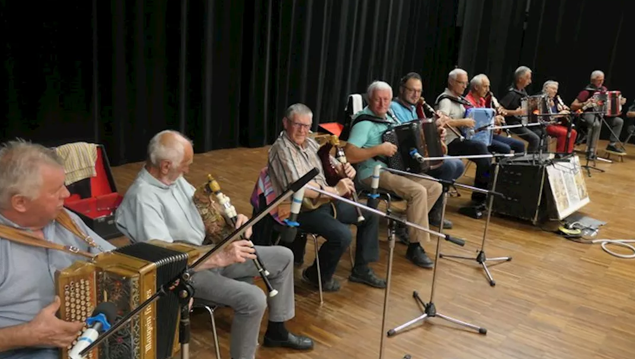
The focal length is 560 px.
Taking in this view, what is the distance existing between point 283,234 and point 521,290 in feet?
6.17

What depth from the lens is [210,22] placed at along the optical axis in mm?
6643

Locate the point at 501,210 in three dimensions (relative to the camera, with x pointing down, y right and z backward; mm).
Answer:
(291, 1734, -5327)

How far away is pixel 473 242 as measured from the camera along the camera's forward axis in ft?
15.4

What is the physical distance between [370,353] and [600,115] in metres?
6.26

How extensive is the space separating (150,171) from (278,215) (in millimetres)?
924

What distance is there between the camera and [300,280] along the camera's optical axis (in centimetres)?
375

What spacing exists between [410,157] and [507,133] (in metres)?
3.24

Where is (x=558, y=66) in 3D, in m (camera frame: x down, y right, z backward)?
(-2.22, 4.76, -11.18)

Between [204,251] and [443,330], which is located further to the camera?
[443,330]

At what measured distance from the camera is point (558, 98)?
25.4ft

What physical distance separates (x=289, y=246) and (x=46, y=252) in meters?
2.13

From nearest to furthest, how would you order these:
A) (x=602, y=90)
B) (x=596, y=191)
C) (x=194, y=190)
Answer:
(x=194, y=190)
(x=596, y=191)
(x=602, y=90)

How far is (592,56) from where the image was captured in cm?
1086

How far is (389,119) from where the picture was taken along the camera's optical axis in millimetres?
4311

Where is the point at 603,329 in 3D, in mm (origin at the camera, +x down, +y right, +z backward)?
(900, 1720, -3393)

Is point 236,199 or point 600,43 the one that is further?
point 600,43

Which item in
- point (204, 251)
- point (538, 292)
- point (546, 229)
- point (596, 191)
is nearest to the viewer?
point (204, 251)

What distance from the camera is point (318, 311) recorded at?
3.36m

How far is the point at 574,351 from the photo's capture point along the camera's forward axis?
123 inches

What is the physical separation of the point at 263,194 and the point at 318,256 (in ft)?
1.76

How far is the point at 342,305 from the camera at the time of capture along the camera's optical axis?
3.45 meters
